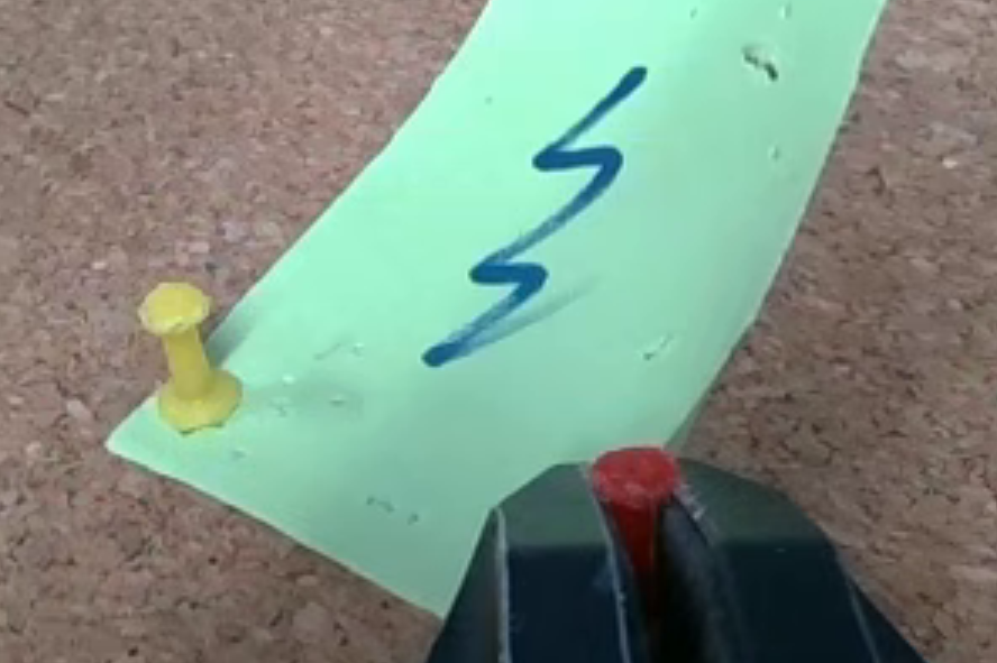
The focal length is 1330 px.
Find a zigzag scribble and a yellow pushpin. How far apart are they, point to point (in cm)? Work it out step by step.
Zigzag scribble: pixel (533, 274), depth ≈ 13.9 cm
Yellow pushpin: pixel (183, 355), depth ≈ 12.1 cm
Difference in the image plane ≈ 3.4 cm
Depth difference = 13.9 − 12.1 = 1.8 cm
Total distance = √(difference in the image plane² + depth difference²) = √(3.4² + 1.8²) = 3.8 cm
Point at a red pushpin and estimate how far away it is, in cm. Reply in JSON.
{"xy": [638, 479], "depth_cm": 9.7}
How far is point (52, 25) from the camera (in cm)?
17.0
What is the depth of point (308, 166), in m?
0.151
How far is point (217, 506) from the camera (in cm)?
12.1
